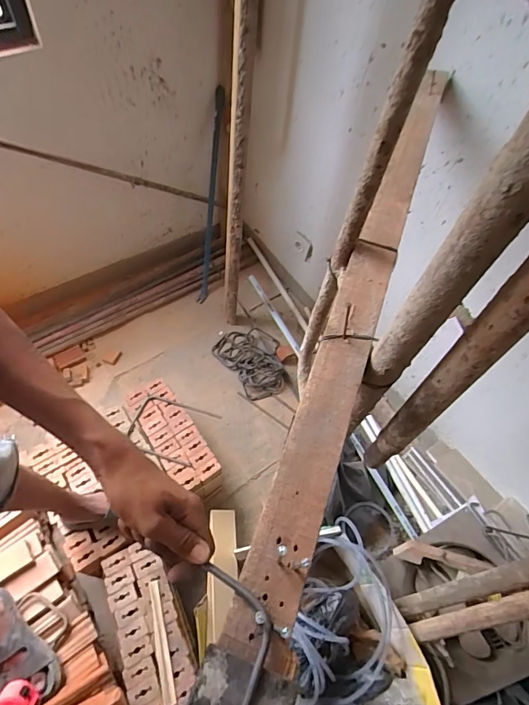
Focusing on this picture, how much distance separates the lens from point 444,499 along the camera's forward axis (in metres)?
1.283

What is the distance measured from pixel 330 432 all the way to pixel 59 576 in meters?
0.933

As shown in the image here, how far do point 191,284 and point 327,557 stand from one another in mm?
1119

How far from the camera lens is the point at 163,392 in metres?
1.235

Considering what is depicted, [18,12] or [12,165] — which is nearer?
[18,12]

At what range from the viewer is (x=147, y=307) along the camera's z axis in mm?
1661

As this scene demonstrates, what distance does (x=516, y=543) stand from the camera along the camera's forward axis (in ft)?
3.457

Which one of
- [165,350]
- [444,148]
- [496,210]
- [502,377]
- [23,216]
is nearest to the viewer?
[496,210]

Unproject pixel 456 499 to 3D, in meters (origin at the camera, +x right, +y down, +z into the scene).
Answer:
(0.580, 0.445, 1.247)

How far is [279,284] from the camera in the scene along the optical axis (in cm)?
173.7

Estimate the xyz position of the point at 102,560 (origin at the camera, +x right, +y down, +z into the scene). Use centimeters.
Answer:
(-39.5, 50.5, 100.3)

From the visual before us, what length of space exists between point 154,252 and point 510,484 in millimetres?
1499

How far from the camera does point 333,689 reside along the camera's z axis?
97.3 cm

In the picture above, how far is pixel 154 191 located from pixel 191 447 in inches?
34.91

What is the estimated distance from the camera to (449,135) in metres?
0.871

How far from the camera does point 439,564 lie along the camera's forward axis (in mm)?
1099

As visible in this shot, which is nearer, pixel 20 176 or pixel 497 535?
pixel 497 535

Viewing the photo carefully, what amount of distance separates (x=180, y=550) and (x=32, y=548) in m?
0.868

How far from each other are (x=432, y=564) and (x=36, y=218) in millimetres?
1578

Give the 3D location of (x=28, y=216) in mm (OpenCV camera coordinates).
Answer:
(-752, -434, 1313)

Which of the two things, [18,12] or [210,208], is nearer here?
[18,12]

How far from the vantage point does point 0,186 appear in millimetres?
1167

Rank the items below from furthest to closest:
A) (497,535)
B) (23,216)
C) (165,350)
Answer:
(165,350) → (23,216) → (497,535)
